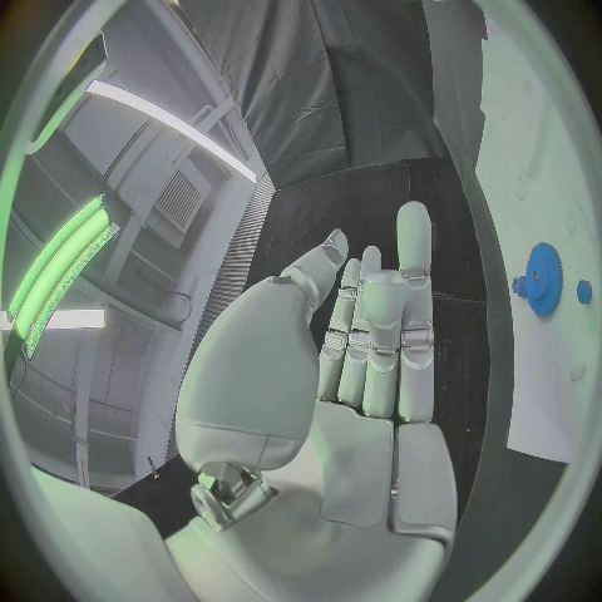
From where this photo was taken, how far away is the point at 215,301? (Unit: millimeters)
1192
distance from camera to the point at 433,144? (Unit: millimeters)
684
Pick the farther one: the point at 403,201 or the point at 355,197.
point at 355,197
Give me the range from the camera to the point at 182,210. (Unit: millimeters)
1405
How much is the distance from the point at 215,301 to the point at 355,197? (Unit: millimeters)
1136
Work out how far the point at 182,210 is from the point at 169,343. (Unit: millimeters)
1080
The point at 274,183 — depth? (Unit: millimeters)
1262
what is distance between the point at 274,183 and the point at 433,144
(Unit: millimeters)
1186
